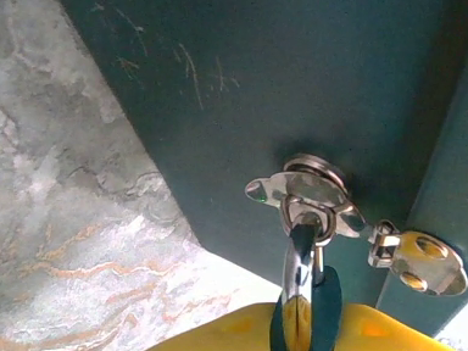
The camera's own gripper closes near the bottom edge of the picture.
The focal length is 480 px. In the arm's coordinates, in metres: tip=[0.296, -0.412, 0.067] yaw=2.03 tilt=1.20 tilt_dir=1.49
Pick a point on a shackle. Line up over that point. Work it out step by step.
Shackle: pixel (299, 282)
Going straight down, the gripper lands at: (101, 238)
Offset right in the picture ≈ 0.004 m
Offset up in the picture ≈ 0.016 m (measured in the arm's xy plane; from this camera angle, the point appears below the landing spot)
Picture right, in the arm's axes = (cos(yaw), sin(yaw)) = (cos(2.03), sin(2.03)) = (-0.443, 0.896)
Picture up, in the arm's axes = (-sin(yaw), cos(yaw)) = (-0.896, -0.443)
Move = offset right × picture right + offset up × picture up = 0.004 × (-0.443, 0.896) + 0.016 × (-0.896, -0.443) = (-0.016, -0.004) m
Target = tip + move = (0.296, -0.412) + (-0.016, -0.004) = (0.280, -0.416) m
Length of the move = √((-0.016)² + (-0.004)²) = 0.016 m
Lined up before the move (within 0.02 m)? 0.016 < 0.02, so yes
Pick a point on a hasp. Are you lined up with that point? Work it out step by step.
Hasp: pixel (302, 193)
Going straight down, the gripper lands at: (101, 238)
Offset right in the picture ≈ 0.020 m
Offset up in the picture ≈ 0.017 m
Picture right, in the arm's axes = (cos(yaw), sin(yaw)) = (cos(2.03), sin(2.03)) = (-0.443, 0.896)
Picture up, in the arm's axes = (-sin(yaw), cos(yaw)) = (-0.896, -0.443)
Move = offset right × picture right + offset up × picture up = 0.020 × (-0.443, 0.896) + 0.017 × (-0.896, -0.443) = (-0.024, 0.010) m
Target = tip + move = (0.296, -0.412) + (-0.024, 0.010) = (0.272, -0.402) m
Length of the move = √((-0.024)² + 0.010²) = 0.026 m
Lined up (within 0.02 m)? 0.026 ≥ 0.02, so no
